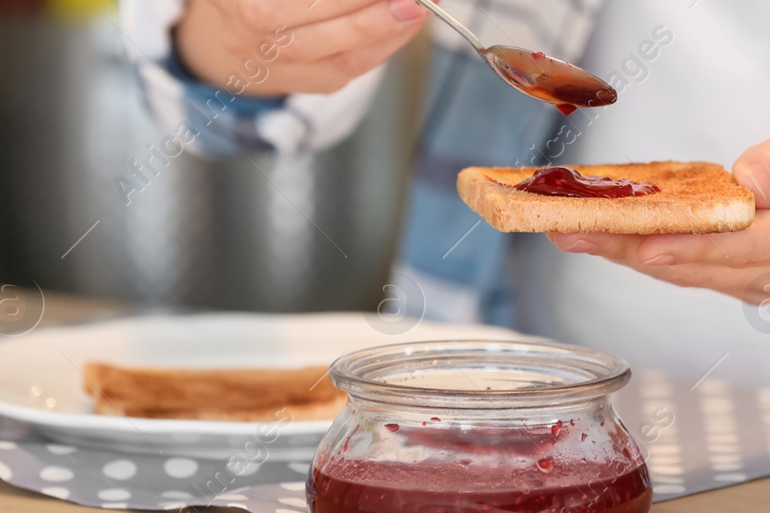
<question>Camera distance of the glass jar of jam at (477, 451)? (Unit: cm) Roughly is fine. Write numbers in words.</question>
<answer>Sixty-eight centimetres</answer>
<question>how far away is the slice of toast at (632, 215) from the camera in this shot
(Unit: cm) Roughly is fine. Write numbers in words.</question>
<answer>Seventy-three centimetres</answer>
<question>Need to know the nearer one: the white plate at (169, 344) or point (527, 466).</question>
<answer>Point (527, 466)</answer>
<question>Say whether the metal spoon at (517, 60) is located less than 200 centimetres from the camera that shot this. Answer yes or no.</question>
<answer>Yes</answer>
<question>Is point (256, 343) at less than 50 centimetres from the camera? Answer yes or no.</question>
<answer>No</answer>
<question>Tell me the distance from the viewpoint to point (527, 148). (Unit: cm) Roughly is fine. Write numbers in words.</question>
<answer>One hundred eight centimetres</answer>
